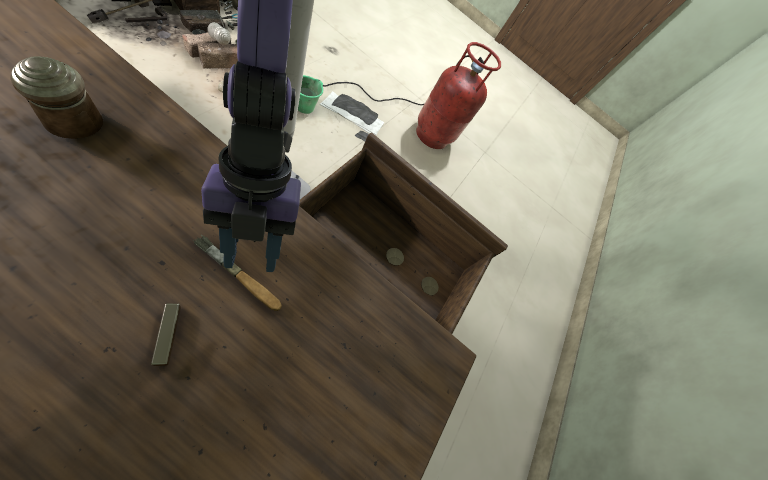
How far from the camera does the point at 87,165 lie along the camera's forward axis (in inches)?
19.24

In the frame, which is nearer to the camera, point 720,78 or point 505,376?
point 505,376

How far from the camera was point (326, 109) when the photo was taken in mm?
1827

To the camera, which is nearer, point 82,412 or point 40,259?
point 82,412

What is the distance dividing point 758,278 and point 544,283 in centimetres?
82.5

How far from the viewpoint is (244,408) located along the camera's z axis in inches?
16.57

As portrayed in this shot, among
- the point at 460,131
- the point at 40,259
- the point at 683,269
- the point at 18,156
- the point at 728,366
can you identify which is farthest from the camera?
the point at 460,131

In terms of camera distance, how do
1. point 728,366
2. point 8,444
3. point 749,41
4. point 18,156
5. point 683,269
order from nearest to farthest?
point 8,444
point 18,156
point 728,366
point 683,269
point 749,41

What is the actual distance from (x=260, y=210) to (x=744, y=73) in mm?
3187

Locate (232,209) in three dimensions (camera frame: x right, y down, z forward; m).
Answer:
(-0.160, -0.032, 0.331)

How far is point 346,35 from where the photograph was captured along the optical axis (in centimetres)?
222.4

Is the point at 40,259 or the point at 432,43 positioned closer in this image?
the point at 40,259

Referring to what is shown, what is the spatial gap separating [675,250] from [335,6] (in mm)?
2638

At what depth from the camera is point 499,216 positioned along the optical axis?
1937 millimetres

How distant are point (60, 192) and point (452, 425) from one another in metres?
1.382

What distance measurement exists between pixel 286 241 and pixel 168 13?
6.568ft

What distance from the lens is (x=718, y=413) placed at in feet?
3.017

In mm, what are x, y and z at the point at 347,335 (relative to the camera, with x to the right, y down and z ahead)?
(-59, 156, 512)

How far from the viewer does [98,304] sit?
1.365 ft

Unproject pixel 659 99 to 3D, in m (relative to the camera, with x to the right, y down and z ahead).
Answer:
(2.357, -1.202, 2.687)

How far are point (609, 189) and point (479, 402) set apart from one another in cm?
206.3

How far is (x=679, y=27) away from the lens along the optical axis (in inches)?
93.16

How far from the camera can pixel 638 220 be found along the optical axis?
6.198 ft
